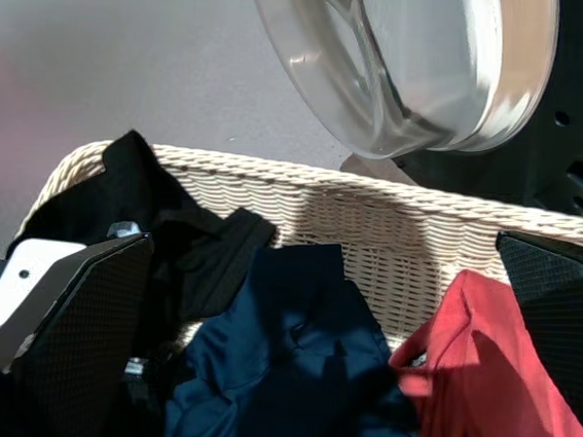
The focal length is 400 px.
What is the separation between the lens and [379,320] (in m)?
0.290

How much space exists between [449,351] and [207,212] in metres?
0.198

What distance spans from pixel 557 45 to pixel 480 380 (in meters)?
0.184

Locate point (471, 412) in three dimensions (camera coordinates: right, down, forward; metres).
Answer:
(0.101, 0.110, 0.228)

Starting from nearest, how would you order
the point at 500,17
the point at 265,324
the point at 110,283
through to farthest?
the point at 110,283
the point at 500,17
the point at 265,324

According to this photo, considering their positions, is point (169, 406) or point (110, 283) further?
point (169, 406)

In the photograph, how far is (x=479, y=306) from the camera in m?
0.252

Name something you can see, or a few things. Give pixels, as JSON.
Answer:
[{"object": "round glass door", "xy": [414, 55]}]

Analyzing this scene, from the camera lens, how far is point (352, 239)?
300 millimetres

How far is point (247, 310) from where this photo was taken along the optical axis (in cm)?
27.9

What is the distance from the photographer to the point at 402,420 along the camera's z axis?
24.2cm

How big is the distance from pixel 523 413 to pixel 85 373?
23.4 cm

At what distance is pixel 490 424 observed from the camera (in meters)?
0.222

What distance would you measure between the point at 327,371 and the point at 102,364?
197 millimetres

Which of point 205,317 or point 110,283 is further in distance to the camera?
point 205,317

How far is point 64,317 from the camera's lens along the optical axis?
67 mm

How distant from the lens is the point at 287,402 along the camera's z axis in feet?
0.796

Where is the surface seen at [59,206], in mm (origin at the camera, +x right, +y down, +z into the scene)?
(-160, -9, 275)
